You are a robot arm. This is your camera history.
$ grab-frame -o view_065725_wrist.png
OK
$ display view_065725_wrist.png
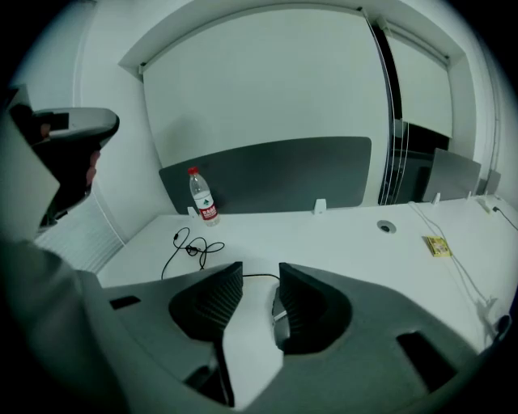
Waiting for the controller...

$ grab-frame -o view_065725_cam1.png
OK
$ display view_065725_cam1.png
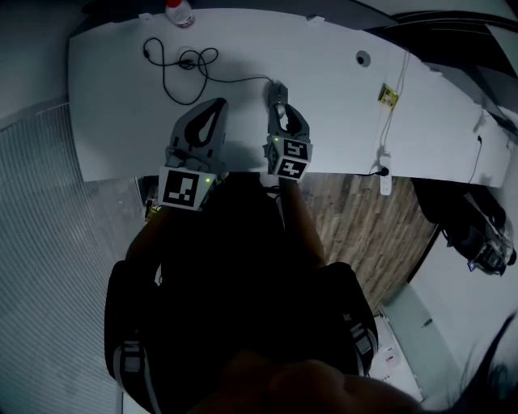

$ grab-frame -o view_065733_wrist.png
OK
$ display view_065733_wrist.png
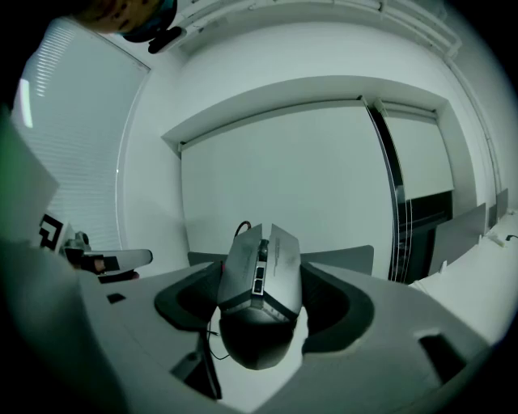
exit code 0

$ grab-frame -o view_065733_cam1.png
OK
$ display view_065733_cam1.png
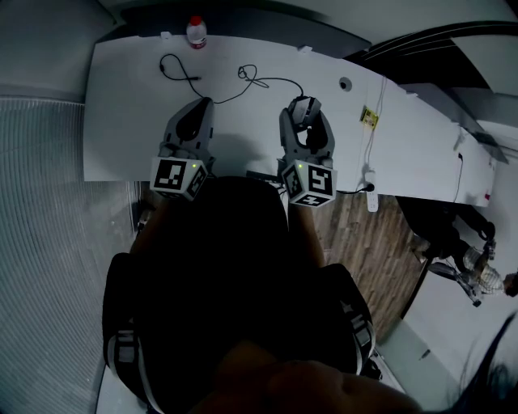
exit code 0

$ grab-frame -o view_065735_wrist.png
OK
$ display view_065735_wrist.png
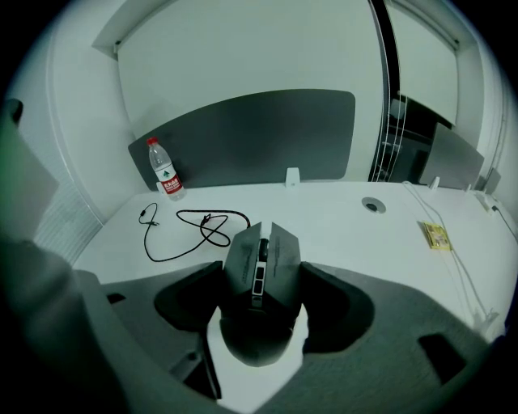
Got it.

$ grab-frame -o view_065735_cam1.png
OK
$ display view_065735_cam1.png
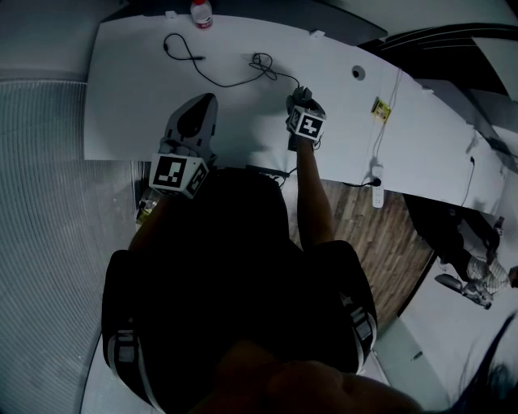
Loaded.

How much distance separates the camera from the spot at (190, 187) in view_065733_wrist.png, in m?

0.761 m or so.

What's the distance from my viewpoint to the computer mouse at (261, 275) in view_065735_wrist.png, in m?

Its depth is about 0.091 m.

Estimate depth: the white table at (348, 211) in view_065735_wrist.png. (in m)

About 0.248 m.

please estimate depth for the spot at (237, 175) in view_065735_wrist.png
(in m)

About 0.373 m from the camera.

